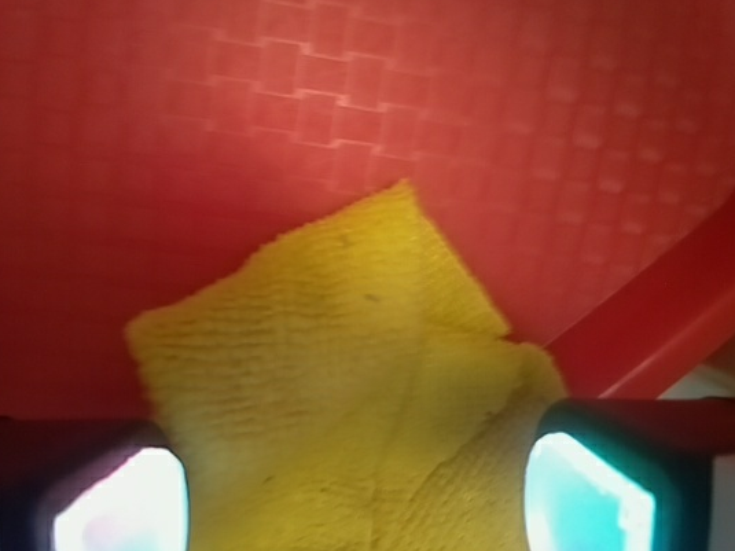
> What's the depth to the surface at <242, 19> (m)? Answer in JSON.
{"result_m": 0.088}
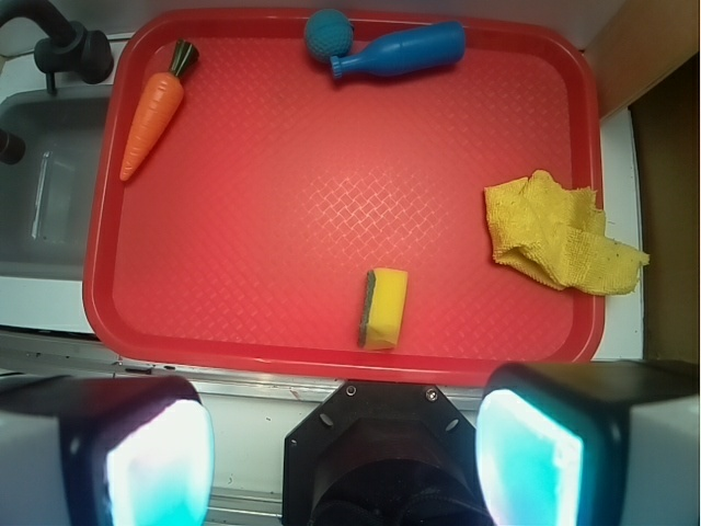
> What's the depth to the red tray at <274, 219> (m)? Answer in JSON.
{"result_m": 0.303}
